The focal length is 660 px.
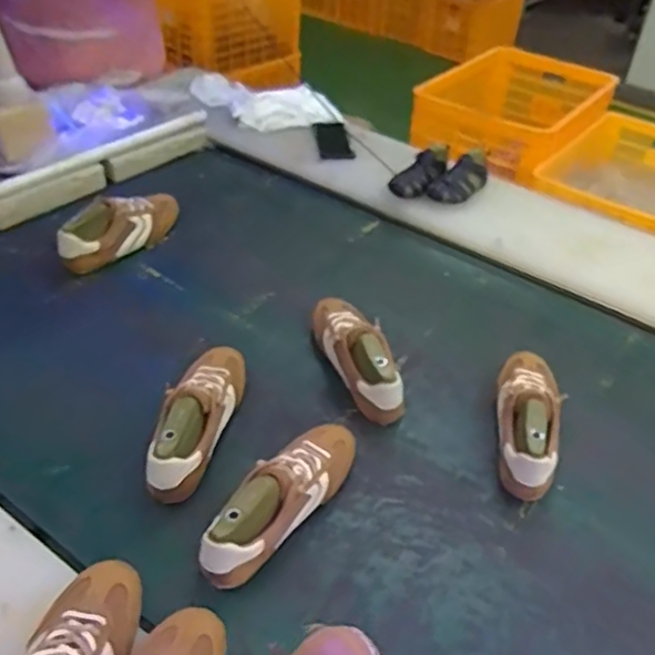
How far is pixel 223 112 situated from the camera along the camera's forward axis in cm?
156.7

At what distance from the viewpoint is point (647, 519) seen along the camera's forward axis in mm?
849

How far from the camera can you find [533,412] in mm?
818

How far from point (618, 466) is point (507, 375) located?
19.8 centimetres

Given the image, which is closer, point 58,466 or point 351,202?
point 58,466

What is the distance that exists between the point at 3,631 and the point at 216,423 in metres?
0.312

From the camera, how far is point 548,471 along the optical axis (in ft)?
2.602

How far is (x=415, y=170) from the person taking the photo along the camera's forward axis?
1.299 metres

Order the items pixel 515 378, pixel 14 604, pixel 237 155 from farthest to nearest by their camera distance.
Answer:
pixel 237 155
pixel 515 378
pixel 14 604

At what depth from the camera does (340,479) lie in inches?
31.30

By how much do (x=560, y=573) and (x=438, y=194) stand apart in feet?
2.515

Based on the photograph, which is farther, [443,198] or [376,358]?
[443,198]

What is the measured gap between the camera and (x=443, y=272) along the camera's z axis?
1.205 m

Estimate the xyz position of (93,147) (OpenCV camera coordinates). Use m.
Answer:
(-0.461, -0.354, 1.352)

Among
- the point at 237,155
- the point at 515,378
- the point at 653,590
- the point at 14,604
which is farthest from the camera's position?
the point at 237,155

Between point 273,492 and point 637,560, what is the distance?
47.5 centimetres

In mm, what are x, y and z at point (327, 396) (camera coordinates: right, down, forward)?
(1, 99, 943)

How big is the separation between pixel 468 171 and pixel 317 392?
64.6 cm

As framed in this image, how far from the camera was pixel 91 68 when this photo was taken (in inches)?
65.31

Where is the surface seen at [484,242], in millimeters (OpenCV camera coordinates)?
(301, -162, 1256)

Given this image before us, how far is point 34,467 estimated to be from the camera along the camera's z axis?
82.9 centimetres

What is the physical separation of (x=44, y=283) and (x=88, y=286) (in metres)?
0.066

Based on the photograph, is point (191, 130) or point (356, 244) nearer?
point (356, 244)
